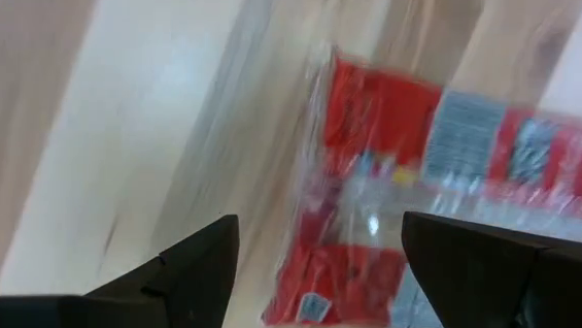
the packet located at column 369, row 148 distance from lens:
13 centimetres
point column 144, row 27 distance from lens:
12 centimetres
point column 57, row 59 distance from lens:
12 centimetres
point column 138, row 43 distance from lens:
12 centimetres
